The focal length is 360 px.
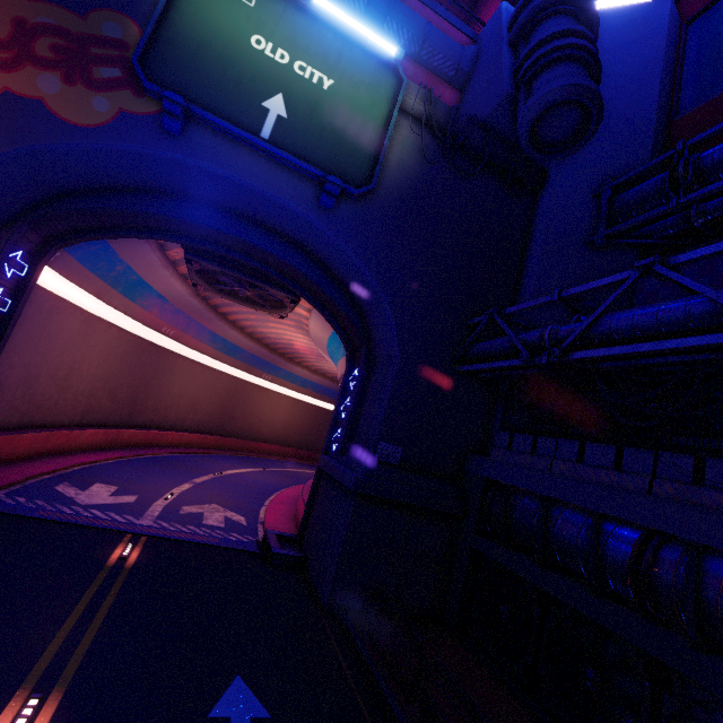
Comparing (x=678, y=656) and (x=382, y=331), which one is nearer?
(x=678, y=656)

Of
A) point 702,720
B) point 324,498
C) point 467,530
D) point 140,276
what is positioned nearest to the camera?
point 702,720

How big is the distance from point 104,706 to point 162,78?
580 inches

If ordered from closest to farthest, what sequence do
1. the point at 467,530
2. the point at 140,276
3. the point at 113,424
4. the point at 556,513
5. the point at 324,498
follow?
the point at 556,513
the point at 467,530
the point at 324,498
the point at 140,276
the point at 113,424

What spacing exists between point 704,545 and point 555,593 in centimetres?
357

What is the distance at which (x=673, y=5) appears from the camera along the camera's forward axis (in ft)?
53.1

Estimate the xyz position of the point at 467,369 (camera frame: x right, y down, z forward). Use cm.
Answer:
(387, 31, 1325)

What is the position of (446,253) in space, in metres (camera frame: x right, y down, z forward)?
(3.37, -4.27, 14.30)

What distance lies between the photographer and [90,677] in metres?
6.49

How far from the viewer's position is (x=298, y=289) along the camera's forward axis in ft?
55.2

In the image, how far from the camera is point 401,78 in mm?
13406

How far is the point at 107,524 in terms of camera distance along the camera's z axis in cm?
1266

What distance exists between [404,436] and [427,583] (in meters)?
4.94

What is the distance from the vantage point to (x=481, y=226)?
15047 millimetres

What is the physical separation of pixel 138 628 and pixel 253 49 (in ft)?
53.8

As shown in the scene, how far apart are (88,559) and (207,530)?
16.6 ft

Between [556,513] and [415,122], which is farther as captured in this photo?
[415,122]

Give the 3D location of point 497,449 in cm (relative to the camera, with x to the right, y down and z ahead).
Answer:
(470, 302, 1247)

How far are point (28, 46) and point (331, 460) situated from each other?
50.8ft

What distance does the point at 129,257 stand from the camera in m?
17.5

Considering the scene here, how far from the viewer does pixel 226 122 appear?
35.7 feet

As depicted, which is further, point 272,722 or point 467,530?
point 467,530

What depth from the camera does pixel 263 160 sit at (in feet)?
39.3
